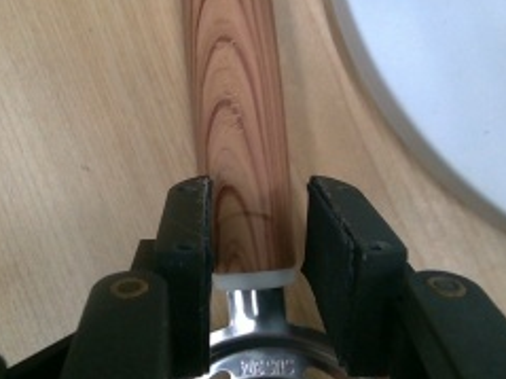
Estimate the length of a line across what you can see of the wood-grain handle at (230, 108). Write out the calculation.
True size ≈ 2.2 cm
Edge pixels: (194, 112), (282, 103)
Size in the image = √((282 − 194)² + (112 − 103)²) = 88 px
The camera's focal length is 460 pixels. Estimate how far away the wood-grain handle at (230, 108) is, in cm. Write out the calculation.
Distance from the camera = focal length × true size / size in the image = 460 × 2.2 / 88 = 11.5 cm
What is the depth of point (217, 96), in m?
0.112
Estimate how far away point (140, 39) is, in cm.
12.7
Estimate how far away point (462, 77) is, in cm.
11.1
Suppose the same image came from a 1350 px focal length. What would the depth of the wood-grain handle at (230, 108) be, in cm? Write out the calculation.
Distance from the camera = focal length × true size / size in the image = 1350 × 2.2 / 88 = 33.8 cm
